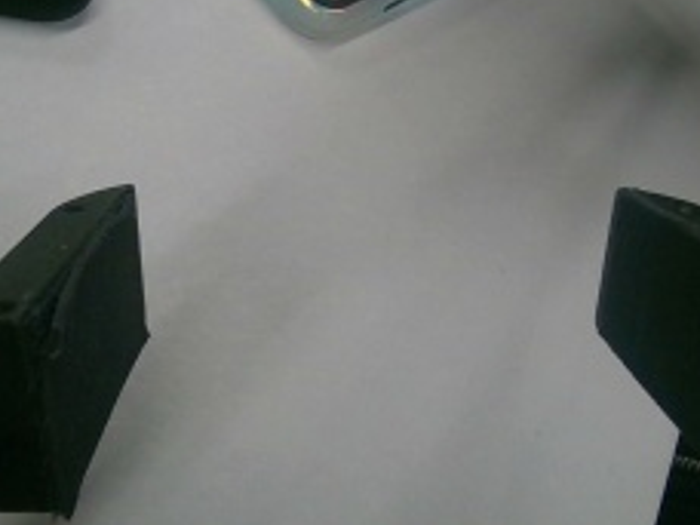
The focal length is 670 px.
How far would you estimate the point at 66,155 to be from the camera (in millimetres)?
145

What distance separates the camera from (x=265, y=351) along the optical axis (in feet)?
0.49

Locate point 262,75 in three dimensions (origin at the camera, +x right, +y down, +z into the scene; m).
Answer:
(-0.025, -0.053, 0.185)

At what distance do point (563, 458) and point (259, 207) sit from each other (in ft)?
0.33

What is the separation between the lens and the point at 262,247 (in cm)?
16.0

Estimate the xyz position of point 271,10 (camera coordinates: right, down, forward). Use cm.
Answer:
(-2.4, -7.7, 19.9)

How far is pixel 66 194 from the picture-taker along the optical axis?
0.462ft

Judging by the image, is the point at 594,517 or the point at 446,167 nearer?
the point at 594,517

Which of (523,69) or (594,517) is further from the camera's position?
(523,69)

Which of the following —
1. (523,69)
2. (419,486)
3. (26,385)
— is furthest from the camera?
(523,69)

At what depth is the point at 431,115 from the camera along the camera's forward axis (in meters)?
0.21

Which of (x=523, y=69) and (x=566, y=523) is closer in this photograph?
(x=566, y=523)

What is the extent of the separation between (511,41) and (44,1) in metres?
0.17

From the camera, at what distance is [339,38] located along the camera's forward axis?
0.682 ft

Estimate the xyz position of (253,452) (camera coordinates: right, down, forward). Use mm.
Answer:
(-20, 39, 138)

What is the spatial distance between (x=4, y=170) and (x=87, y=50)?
1.63 inches

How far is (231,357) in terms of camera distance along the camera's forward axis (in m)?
0.14

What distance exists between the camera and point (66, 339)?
7.3 cm

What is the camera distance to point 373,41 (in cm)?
21.5

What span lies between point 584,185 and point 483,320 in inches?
3.17

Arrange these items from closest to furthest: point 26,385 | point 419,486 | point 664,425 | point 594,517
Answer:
point 26,385
point 419,486
point 594,517
point 664,425

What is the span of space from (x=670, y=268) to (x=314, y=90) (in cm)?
13.4
